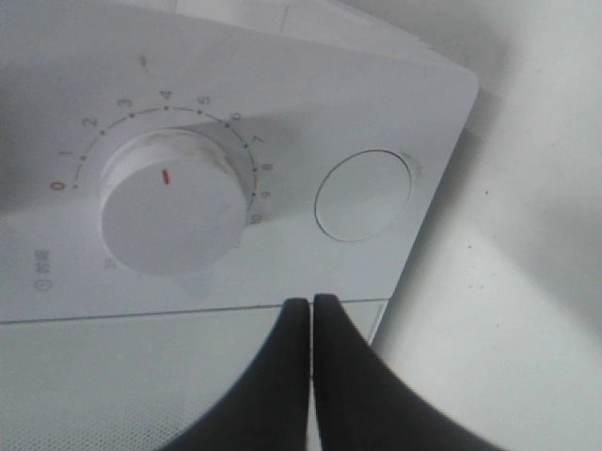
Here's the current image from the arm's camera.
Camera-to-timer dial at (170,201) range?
Approximately 4.6 inches

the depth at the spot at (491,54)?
Approximately 6.9 inches

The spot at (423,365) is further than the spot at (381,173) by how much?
Approximately 1.5 inches

